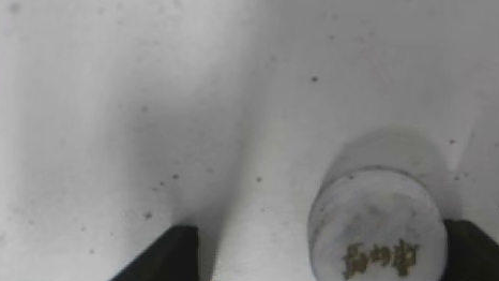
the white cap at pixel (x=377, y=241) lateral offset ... right 11 millimetres
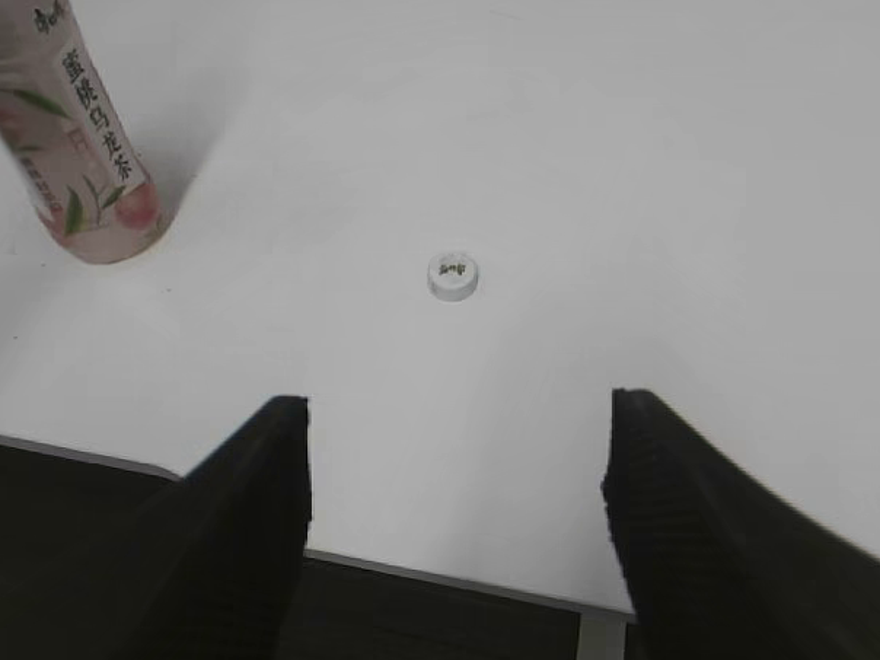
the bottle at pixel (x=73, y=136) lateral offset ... left 193 millimetres
